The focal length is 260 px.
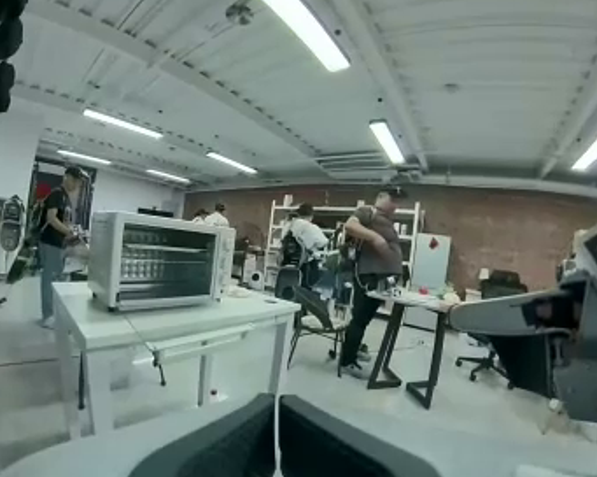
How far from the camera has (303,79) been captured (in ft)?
9.410

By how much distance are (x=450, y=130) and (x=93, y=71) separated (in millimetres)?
4723

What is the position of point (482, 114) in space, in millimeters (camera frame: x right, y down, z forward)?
(2247, -1537, 2816)

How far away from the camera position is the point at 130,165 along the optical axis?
462.6 cm

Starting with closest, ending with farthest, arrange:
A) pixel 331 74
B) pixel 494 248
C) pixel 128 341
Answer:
pixel 128 341
pixel 331 74
pixel 494 248

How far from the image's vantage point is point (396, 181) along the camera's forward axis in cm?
489.6

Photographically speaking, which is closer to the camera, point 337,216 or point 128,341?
point 128,341

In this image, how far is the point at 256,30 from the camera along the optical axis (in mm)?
2129

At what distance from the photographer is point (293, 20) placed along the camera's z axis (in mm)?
1574

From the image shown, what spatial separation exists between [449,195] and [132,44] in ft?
16.699

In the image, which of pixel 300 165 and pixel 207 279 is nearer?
pixel 207 279

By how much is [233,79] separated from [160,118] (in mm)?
1819

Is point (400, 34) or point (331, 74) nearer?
point (400, 34)

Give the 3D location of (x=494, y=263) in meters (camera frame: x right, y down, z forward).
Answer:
(3.319, 0.362, 3.967)

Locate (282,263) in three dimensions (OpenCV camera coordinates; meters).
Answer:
(-0.186, 0.300, 3.128)

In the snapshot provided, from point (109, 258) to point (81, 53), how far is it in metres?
3.303

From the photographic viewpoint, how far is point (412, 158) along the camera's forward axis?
4.505 metres

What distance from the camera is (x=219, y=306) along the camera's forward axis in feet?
2.793

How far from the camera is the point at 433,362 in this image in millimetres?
1836

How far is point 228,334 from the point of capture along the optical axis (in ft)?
2.131

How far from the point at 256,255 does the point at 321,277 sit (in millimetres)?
2507

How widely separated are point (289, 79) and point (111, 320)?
10.286 feet

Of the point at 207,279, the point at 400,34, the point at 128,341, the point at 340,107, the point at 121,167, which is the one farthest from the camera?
the point at 121,167
